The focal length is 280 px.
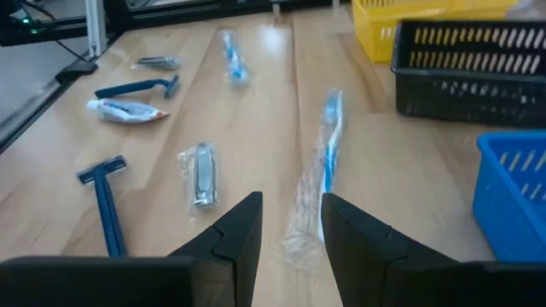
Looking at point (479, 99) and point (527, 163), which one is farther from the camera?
point (479, 99)

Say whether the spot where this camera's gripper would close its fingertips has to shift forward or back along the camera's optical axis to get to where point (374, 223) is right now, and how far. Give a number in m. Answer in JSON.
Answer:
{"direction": "back", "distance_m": 0.031}

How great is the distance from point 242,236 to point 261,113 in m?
0.24

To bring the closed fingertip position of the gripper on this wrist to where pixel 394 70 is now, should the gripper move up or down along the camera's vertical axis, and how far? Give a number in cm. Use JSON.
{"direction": "up", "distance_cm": 8.9}

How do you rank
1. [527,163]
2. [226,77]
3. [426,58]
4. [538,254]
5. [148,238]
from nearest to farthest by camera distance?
1. [538,254]
2. [527,163]
3. [148,238]
4. [426,58]
5. [226,77]

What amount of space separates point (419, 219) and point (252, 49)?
1.076 ft

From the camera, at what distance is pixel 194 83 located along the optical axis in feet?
1.18

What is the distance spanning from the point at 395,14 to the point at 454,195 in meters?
0.30

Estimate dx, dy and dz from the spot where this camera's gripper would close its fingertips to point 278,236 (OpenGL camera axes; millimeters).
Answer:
(-5, -38, -84)

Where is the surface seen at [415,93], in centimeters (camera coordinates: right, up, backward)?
(12.5, 5.4, -23.8)

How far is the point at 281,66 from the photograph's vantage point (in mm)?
363

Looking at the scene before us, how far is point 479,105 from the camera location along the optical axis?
0.23 m

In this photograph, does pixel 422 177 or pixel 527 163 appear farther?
pixel 422 177

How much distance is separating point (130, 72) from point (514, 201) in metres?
0.45

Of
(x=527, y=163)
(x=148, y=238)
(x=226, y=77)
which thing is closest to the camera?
(x=527, y=163)

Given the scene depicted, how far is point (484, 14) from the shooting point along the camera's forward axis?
285 millimetres

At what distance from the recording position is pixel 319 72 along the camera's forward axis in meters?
0.34

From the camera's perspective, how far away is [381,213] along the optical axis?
19.6 cm

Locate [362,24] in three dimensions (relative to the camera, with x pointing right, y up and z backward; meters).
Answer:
(0.113, 0.162, -0.339)

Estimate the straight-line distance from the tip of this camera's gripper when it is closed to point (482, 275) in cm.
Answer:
7.5

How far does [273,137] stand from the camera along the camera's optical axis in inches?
10.47

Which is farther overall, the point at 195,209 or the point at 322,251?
the point at 195,209

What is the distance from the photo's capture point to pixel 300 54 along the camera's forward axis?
38.1 cm

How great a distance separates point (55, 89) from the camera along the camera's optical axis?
400 millimetres

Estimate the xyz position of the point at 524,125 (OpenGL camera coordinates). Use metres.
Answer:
(0.211, 0.025, -0.227)

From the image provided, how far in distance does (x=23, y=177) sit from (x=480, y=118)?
0.43 m

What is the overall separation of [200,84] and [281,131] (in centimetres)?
14.9
